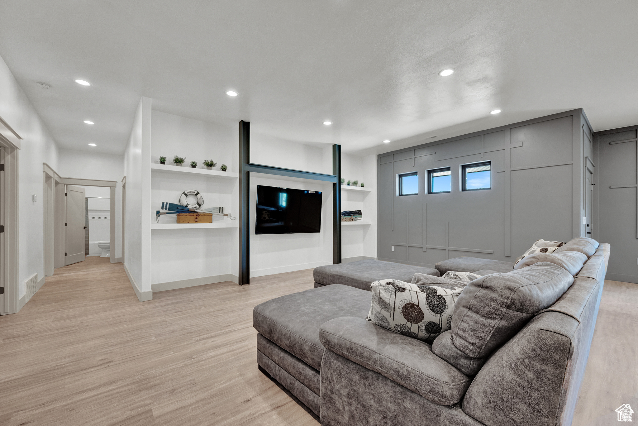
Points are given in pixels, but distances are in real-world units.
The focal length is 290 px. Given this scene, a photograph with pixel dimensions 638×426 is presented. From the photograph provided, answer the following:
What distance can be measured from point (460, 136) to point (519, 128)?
36.4 inches

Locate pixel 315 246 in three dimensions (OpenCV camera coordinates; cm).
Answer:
(-8, 71, 607)

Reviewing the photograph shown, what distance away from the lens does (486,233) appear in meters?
4.93

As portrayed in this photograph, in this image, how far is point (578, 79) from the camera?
311cm

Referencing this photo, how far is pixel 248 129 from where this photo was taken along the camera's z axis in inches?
178

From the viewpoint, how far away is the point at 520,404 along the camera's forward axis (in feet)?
2.63

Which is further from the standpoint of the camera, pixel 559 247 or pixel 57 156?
pixel 57 156

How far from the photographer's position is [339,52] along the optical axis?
2.64 m

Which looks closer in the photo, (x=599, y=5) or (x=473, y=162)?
(x=599, y=5)

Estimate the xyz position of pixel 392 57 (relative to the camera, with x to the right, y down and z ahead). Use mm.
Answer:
(693, -1468, 2719)

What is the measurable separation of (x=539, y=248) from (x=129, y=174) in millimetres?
6150

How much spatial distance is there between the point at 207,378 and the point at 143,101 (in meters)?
3.35

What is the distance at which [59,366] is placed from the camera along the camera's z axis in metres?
2.08

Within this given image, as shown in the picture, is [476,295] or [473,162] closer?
[476,295]

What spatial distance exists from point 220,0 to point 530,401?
267 cm

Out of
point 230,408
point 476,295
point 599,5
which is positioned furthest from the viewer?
point 599,5

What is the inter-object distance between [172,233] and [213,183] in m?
0.98

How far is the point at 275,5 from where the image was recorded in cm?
207

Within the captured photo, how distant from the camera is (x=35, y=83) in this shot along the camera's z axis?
10.6 feet

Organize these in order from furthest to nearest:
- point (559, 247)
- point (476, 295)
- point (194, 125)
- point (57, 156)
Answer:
point (57, 156)
point (194, 125)
point (559, 247)
point (476, 295)

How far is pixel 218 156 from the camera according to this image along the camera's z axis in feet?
15.5

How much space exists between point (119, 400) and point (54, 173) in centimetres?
571

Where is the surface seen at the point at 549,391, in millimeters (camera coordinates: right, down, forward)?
(601, 466, 752)
